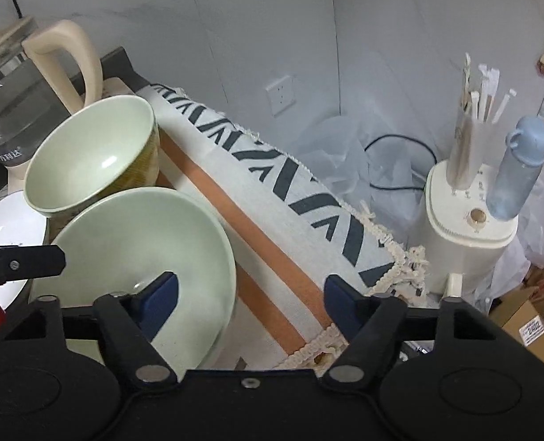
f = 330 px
(1) depth check: the spot at (225, 63) vs the spot at (360, 276), which is farther
(1) the spot at (225, 63)
(2) the spot at (360, 276)
Solution: 1
(2) depth check: the spot at (281, 260) vs the spot at (110, 197), which is farther
(1) the spot at (281, 260)
(2) the spot at (110, 197)
Solution: 1
(3) depth check: the spot at (407, 188) vs the spot at (262, 209), which is farther
(1) the spot at (262, 209)
(2) the spot at (407, 188)
Solution: 2
(4) Is it more than 140 cm from the camera to the spot at (283, 144)?
(1) No
(2) Yes
Solution: 1
(5) Not the pixel distance, the real one: how far is the spot at (360, 276) from the spot at (262, 209)?
(1) 23.0 cm
(2) 10.0 cm
(3) 35.0 cm
(4) 15.2 cm
Solution: 2
(6) Work out how far the spot at (407, 188) is from the spot at (281, 260).
(1) 71.8 cm
(2) 35.8 cm
(3) 17.8 cm
(4) 8.9 cm
Solution: 1
(7) what's the real distance the spot at (225, 63) to the spot at (283, 144)
(1) 17.8 cm
(2) 33.7 cm
Solution: 2
